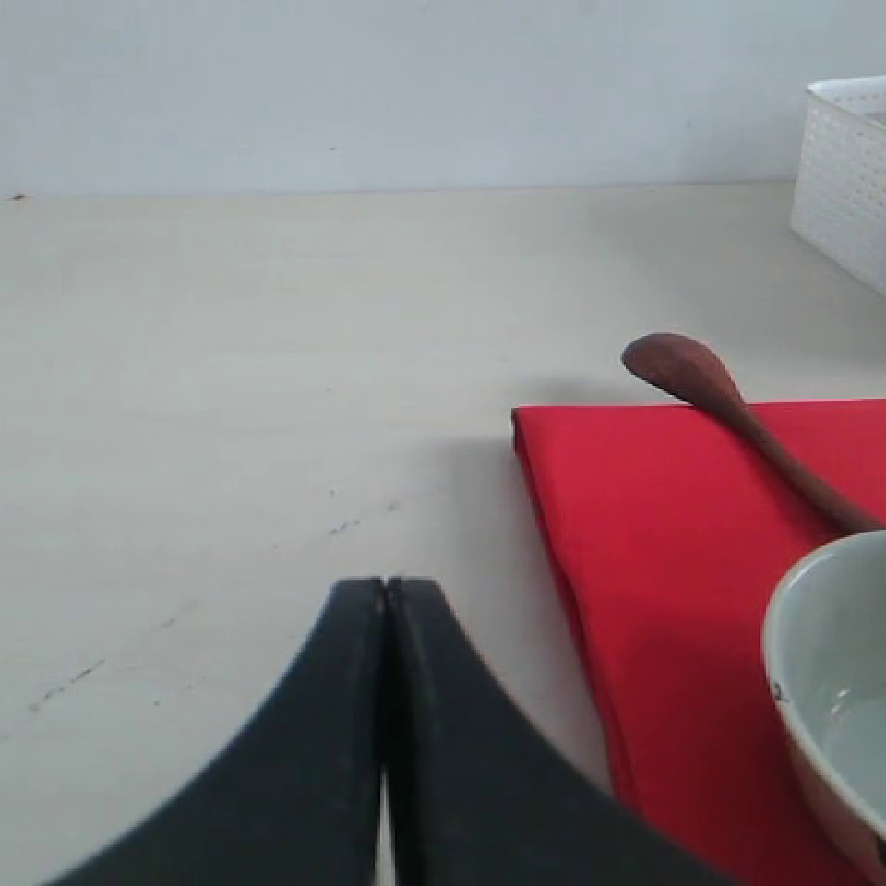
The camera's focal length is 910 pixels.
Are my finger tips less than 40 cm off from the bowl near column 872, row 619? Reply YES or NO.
YES
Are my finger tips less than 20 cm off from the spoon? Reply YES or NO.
NO
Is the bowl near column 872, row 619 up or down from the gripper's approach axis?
down
